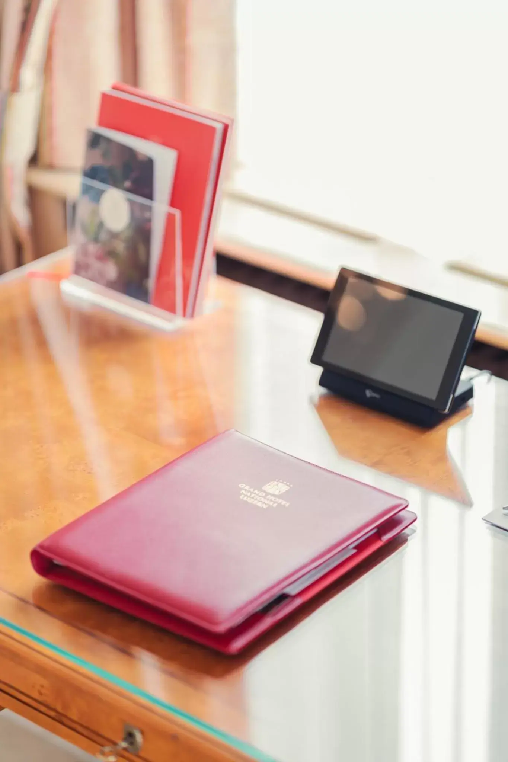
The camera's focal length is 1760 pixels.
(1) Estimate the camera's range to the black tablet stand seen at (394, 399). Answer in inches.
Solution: 85.6
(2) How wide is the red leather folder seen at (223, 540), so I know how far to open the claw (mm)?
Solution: 227
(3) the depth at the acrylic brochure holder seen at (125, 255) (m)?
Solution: 2.420
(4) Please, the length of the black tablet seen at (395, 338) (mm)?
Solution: 181
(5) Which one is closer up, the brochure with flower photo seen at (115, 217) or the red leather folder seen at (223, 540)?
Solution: red leather folder
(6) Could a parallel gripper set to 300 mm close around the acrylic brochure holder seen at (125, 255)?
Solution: yes
